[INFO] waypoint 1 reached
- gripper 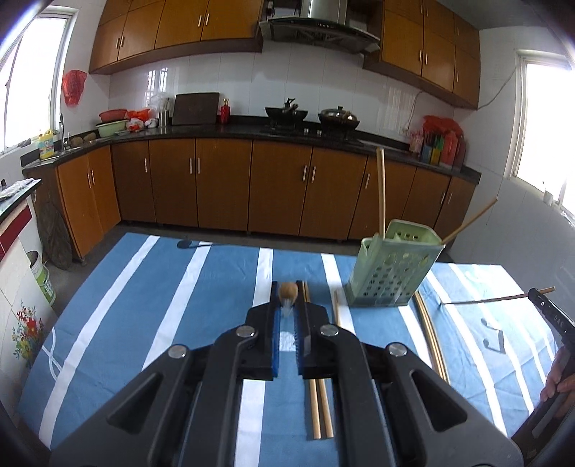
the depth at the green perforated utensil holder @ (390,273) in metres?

0.30 m.

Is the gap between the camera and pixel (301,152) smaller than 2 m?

Yes.

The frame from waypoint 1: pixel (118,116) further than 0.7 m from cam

Yes.

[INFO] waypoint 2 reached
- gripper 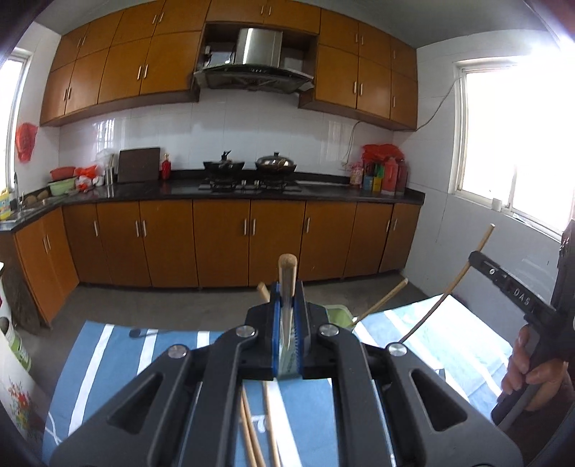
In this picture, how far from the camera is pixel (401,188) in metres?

1.86 m.

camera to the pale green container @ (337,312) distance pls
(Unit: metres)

0.38 m.

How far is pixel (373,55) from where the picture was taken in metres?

1.32 m.

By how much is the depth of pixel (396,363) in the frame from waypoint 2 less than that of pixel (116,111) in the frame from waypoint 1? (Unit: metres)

1.18 m.

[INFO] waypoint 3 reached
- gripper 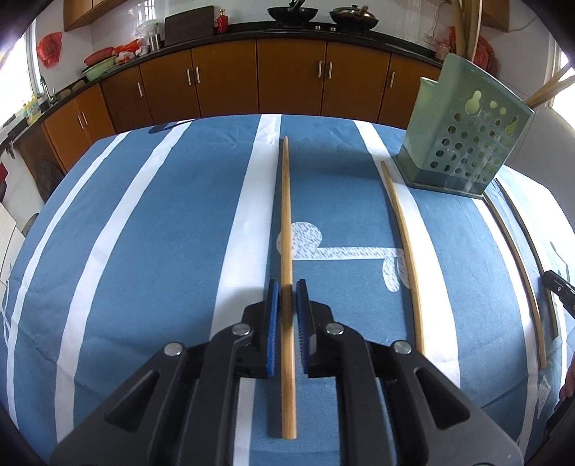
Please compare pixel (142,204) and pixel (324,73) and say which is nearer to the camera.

Pixel (142,204).

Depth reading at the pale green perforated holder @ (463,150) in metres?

0.15 m.

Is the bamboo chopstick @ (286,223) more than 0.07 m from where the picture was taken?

Yes.

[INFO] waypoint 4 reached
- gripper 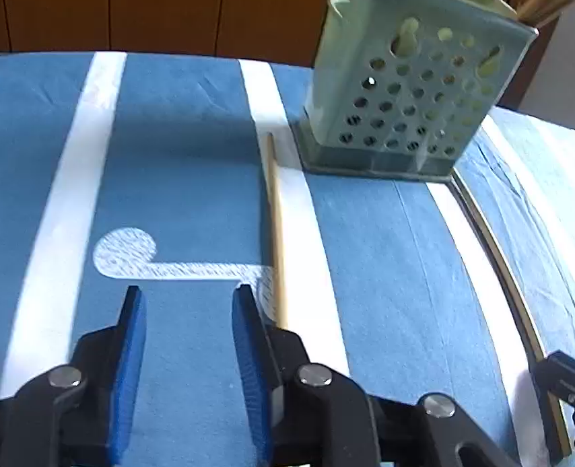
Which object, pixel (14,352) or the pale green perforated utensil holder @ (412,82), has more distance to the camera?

The pale green perforated utensil holder @ (412,82).

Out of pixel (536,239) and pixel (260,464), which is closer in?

Pixel (260,464).

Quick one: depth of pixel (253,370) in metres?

0.09 m.

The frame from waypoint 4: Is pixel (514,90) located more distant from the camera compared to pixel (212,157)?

Yes.

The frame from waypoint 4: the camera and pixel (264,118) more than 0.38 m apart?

No.

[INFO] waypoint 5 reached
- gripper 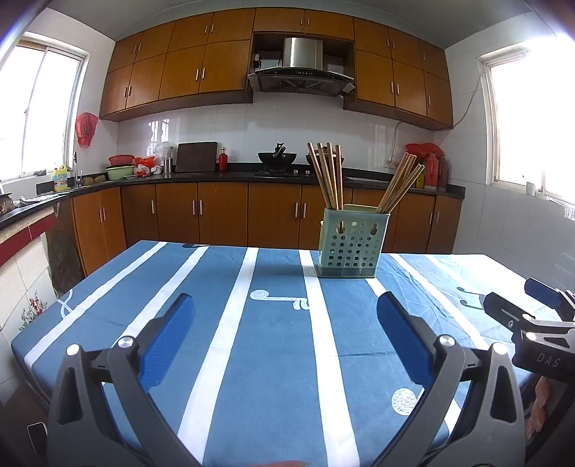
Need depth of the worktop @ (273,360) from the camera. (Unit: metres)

0.22 m.

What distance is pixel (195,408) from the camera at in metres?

0.15 m.

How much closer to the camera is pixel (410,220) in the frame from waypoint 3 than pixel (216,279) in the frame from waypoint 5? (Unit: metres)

0.23 m.

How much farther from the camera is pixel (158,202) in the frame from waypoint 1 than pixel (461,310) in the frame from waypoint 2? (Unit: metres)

0.84 m.

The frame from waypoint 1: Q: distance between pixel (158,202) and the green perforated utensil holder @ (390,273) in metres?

1.59 m.

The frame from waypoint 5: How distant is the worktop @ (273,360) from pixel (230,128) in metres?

2.05 m.

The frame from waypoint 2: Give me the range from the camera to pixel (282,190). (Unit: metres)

1.49 m.

